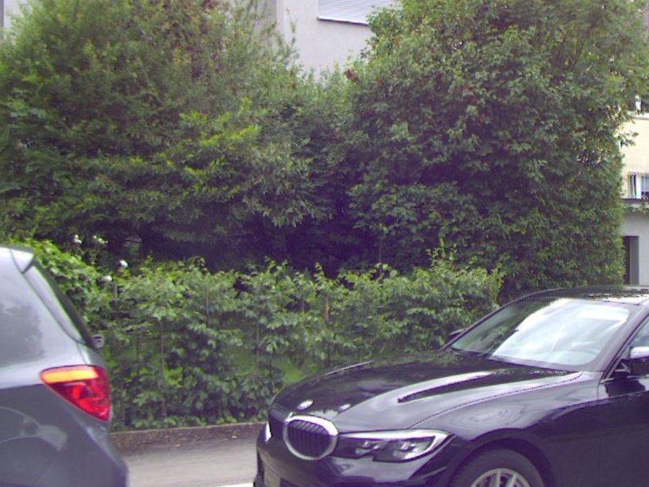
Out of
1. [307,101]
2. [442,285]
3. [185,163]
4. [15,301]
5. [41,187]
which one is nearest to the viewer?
[15,301]

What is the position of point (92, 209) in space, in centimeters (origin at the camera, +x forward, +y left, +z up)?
(1136, 309, 43)

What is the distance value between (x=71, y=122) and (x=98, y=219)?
150 cm

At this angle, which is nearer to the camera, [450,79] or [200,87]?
[450,79]

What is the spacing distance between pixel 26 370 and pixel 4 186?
9.41 m

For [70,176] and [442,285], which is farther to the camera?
[70,176]

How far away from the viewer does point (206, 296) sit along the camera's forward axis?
7343 millimetres

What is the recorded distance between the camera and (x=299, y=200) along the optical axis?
12.4 meters

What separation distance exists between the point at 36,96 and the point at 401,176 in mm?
5624

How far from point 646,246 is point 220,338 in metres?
11.8

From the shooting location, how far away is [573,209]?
12.3 meters

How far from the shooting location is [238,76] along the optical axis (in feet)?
44.2

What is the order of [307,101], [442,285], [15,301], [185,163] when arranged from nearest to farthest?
[15,301]
[442,285]
[185,163]
[307,101]

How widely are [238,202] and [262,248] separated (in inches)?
106

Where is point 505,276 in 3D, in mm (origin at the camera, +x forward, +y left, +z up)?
(12269, -2695, -470)

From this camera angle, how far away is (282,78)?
14706 mm

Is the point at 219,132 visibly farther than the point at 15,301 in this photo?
Yes

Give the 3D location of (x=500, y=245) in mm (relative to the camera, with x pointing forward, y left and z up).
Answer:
(12108, -2573, -31)

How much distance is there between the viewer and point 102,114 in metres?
11.6

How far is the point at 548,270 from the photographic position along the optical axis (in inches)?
502

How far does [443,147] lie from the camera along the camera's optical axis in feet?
38.5

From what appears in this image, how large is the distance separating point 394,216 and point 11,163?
5431mm

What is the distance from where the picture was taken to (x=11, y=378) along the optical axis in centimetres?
314
